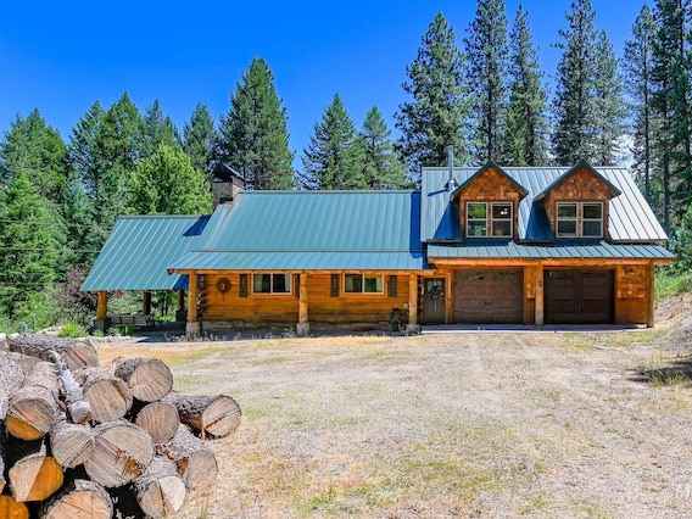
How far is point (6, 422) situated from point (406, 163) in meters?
34.7

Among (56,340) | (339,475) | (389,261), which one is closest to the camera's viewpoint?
(339,475)

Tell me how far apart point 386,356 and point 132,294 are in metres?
23.4

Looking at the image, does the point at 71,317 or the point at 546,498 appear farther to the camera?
the point at 71,317

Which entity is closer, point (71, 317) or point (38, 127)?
point (71, 317)

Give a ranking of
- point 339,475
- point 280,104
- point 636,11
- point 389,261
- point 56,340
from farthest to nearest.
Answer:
point 280,104 > point 636,11 > point 389,261 > point 56,340 > point 339,475

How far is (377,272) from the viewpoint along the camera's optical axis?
16.5m

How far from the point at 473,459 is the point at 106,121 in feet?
146

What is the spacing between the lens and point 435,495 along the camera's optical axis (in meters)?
4.60

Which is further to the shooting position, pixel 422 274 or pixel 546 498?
pixel 422 274

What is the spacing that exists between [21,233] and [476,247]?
27.7 m

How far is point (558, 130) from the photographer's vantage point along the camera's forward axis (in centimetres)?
3426

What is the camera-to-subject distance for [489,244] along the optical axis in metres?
17.9

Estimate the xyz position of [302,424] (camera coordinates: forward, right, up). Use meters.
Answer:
(6.75, -0.60, -2.30)

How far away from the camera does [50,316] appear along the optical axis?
80.7ft

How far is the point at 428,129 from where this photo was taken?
3389 cm

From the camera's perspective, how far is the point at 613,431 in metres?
6.10

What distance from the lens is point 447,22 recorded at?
34007mm

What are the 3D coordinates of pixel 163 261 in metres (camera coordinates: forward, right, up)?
(19.54, -7.33, -0.07)

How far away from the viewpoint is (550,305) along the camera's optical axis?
18097 millimetres

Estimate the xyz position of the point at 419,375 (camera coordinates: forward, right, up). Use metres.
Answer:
(9.78, 1.49, -2.35)

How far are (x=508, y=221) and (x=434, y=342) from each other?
6.64 metres

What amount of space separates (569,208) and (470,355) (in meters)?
9.07
